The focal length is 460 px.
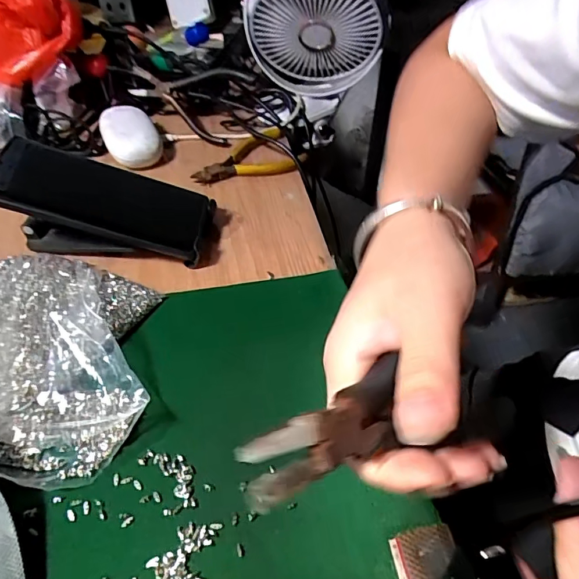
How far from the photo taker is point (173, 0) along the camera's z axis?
0.709 m

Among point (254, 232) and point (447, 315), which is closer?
point (447, 315)

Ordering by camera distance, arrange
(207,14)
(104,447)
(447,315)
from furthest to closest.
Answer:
(207,14) > (104,447) > (447,315)

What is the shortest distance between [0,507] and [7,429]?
0.056 m

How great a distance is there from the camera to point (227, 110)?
1.801 feet

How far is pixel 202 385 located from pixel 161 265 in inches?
4.99

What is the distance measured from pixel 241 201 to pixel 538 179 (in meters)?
0.834

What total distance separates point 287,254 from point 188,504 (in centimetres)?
21.5

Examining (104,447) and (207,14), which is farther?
(207,14)

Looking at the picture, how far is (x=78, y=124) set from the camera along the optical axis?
482 mm

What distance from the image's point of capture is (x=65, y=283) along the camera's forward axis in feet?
1.080

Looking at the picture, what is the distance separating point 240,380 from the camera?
0.306 meters

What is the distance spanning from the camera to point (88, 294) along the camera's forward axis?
32.8cm

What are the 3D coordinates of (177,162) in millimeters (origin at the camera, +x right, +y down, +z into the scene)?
(-122, -138, 497)

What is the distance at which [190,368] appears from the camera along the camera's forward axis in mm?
311

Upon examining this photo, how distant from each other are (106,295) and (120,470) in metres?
0.125

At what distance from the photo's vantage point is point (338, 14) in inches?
19.27

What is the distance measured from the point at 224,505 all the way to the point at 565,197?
1075 millimetres

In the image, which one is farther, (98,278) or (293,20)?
(293,20)

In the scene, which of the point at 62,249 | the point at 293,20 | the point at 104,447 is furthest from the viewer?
the point at 293,20

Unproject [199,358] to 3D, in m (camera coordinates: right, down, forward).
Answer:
(-0.063, 0.048, 0.316)

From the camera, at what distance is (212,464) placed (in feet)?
0.889

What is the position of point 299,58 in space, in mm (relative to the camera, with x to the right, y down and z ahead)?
(12, -283, 559)
